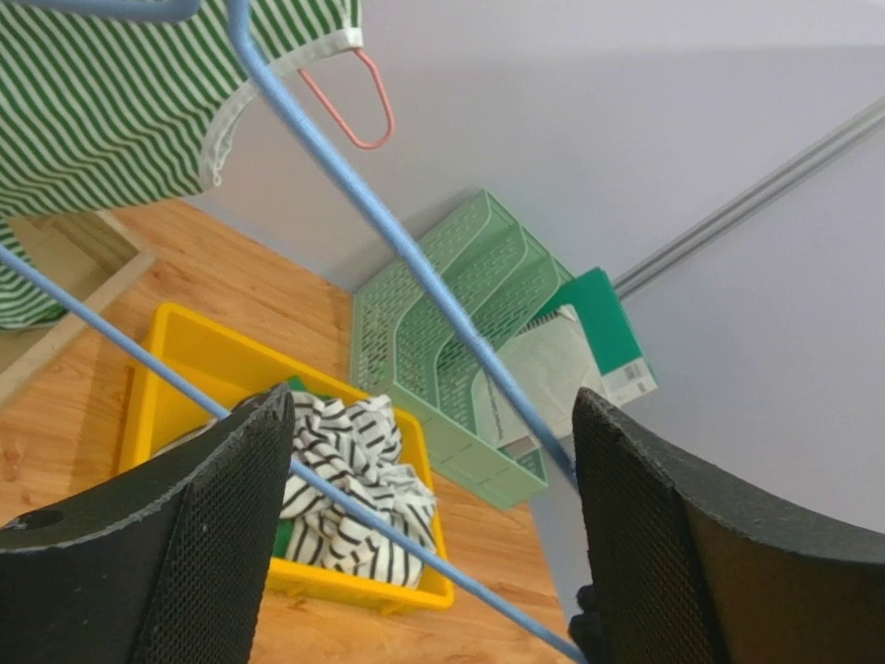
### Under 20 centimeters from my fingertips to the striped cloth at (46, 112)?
no

